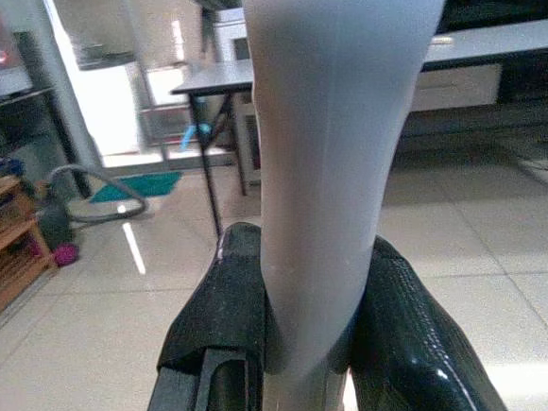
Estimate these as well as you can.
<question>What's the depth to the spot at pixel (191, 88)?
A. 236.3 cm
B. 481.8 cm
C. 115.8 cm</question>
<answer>C.</answer>
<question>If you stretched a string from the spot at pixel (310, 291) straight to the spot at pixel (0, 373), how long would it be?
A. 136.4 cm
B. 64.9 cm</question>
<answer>A.</answer>
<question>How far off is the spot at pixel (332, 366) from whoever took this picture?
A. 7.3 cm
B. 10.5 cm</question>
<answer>A.</answer>
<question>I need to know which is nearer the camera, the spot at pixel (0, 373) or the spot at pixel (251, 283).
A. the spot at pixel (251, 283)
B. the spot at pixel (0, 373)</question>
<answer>A.</answer>
